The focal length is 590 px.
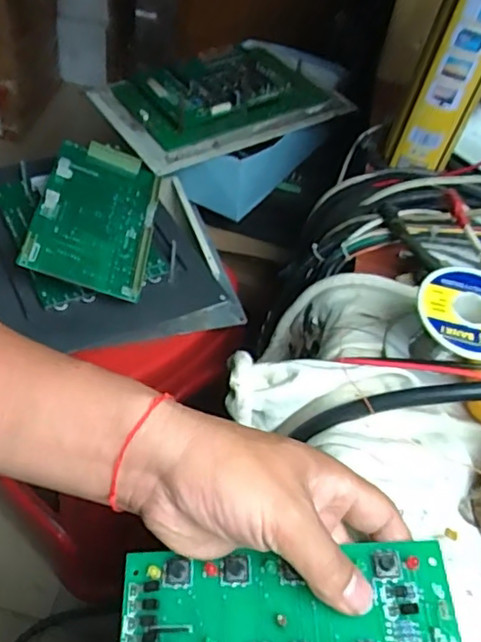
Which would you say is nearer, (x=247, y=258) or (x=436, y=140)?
(x=436, y=140)

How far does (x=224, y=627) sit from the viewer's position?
0.959 ft

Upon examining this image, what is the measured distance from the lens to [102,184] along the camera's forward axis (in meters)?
0.64

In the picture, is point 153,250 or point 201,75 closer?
point 153,250

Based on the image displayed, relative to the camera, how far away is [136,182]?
2.203ft

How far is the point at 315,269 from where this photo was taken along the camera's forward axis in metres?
0.57

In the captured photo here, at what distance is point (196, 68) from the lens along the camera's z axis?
81.7 centimetres

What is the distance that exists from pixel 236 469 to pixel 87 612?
0.74 m

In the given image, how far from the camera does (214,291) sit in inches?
24.81

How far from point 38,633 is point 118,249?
60.5 centimetres

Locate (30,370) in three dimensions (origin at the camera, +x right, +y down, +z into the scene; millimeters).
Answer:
(-105, 25, 289)

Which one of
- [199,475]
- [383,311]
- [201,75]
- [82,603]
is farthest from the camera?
[82,603]

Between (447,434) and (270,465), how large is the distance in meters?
0.17

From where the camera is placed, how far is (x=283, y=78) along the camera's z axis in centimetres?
80.5

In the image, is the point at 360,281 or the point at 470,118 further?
the point at 470,118

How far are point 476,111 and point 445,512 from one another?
0.43 metres

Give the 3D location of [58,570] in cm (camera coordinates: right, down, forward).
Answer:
(-29.0, 39.5, 93.1)

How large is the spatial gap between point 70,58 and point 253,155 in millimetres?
1241

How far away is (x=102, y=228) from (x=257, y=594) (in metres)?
0.42

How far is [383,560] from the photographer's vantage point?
30.0 centimetres

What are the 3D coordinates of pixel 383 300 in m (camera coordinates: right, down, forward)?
(0.108, -0.016, 0.463)

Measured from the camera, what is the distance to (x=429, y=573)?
0.30 meters

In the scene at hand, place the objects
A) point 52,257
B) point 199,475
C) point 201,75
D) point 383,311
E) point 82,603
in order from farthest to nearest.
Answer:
point 82,603, point 201,75, point 52,257, point 383,311, point 199,475
